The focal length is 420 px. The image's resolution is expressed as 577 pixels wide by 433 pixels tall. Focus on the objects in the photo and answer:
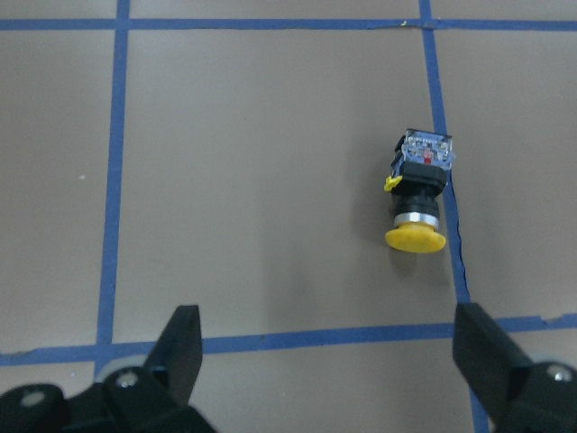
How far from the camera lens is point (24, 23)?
12.41 inches

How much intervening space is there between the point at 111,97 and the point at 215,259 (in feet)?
0.468

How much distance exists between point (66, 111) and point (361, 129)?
0.706 feet

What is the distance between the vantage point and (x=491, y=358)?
0.377 feet

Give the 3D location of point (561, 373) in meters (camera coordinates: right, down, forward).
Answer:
(0.062, 0.037, 0.098)

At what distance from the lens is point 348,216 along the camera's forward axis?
299 mm

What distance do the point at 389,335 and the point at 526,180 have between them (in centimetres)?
15.8

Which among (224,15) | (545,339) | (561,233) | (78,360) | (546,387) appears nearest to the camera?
(546,387)

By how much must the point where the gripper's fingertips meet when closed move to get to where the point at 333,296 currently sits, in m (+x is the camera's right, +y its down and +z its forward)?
(0.014, 0.016, 0.125)

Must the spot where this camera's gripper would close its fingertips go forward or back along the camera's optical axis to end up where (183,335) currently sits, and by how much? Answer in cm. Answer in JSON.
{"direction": "back", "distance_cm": 3.4}

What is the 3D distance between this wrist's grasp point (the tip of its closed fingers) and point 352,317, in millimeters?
129

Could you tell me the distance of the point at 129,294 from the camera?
10.79 inches

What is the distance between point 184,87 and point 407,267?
20.9 cm

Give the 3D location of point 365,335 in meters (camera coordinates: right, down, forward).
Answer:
(0.046, 0.079, 0.279)

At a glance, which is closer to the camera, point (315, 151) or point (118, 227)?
point (118, 227)

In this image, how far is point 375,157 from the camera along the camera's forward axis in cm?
31.3

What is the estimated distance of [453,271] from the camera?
0.295 m

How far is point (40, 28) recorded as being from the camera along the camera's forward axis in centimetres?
31.5

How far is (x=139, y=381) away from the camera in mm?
100

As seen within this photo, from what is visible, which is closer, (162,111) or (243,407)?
(243,407)

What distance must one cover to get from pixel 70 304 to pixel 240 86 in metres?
0.192

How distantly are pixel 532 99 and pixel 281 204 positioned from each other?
218 mm

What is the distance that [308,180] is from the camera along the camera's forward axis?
30.4cm

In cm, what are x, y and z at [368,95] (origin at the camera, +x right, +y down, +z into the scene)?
(5.6, -9.2, 32.5)

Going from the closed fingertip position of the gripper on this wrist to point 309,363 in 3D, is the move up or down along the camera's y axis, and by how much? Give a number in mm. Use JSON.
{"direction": "down", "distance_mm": 57}

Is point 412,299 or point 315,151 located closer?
point 412,299

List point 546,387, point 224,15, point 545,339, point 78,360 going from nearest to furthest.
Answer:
point 546,387
point 78,360
point 545,339
point 224,15
